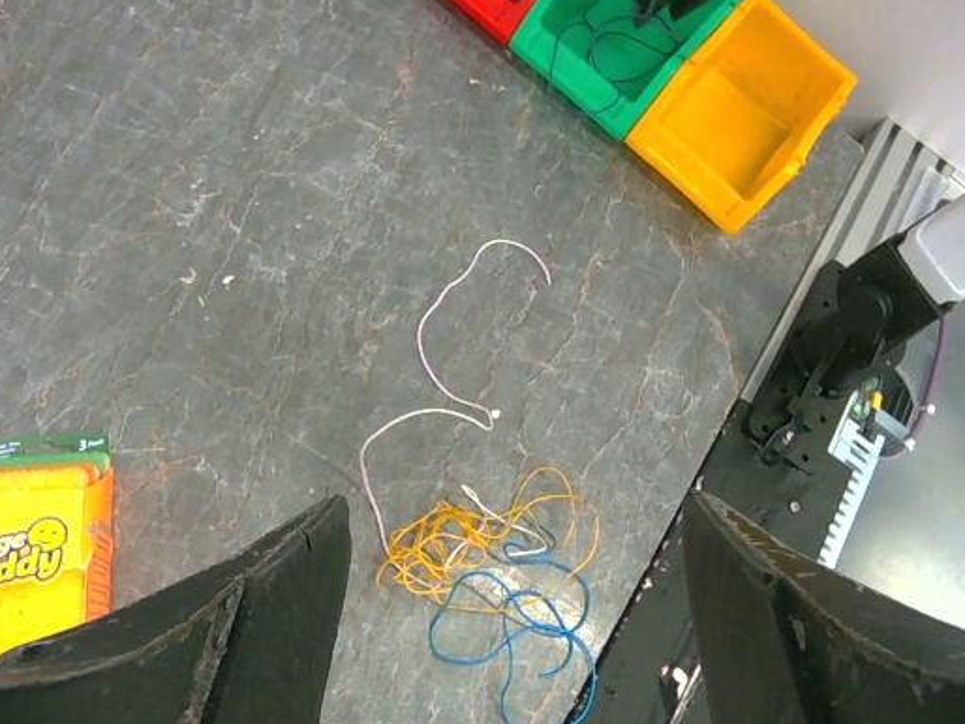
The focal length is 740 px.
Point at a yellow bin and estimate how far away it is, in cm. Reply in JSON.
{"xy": [735, 122], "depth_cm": 67.5}
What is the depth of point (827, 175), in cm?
69.5
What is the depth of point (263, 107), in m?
0.54
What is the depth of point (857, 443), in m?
0.61
